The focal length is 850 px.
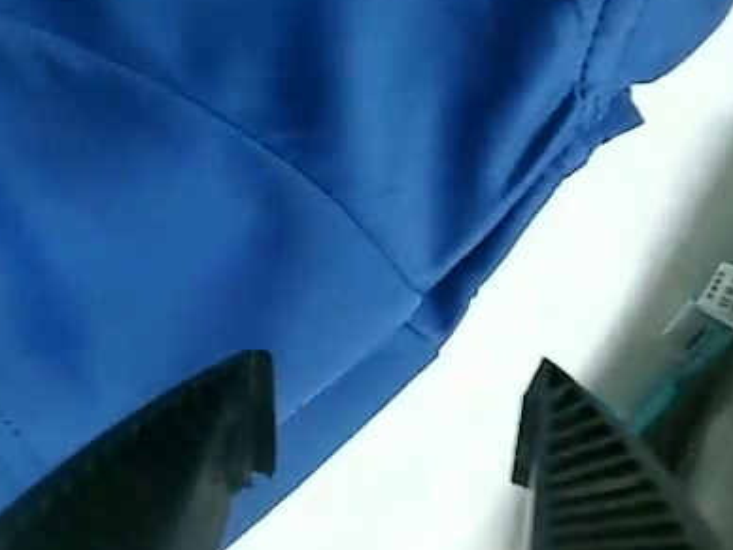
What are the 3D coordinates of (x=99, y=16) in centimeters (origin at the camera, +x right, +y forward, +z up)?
(-5.1, 16.0, 5.0)

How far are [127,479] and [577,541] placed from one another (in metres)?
0.051

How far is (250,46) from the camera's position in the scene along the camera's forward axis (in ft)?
0.565

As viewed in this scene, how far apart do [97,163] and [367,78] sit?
0.058 m

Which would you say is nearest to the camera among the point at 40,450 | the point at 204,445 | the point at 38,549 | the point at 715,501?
the point at 38,549

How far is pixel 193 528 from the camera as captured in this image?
0.329ft

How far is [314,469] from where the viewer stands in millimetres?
192

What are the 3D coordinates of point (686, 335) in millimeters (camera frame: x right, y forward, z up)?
(83, 228, -16)

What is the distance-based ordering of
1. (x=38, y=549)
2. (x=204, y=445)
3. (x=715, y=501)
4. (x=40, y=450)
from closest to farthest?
1. (x=38, y=549)
2. (x=204, y=445)
3. (x=40, y=450)
4. (x=715, y=501)

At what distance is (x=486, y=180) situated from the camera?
185 mm

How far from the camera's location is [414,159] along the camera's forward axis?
0.601 feet

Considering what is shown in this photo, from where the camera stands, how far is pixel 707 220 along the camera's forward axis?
0.229 metres

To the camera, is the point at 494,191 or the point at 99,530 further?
the point at 494,191

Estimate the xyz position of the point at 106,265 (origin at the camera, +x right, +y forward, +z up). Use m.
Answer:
(-0.051, 0.166, 0.002)

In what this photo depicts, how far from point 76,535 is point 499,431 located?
0.451 feet

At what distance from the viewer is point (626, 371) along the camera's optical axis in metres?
0.224

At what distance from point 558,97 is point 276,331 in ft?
0.257

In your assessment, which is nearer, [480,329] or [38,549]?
[38,549]

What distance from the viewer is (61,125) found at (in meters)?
0.160

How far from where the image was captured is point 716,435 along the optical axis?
201mm

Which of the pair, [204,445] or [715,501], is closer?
[204,445]

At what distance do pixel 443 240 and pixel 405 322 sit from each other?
0.071ft

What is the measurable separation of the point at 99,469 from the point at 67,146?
0.082m
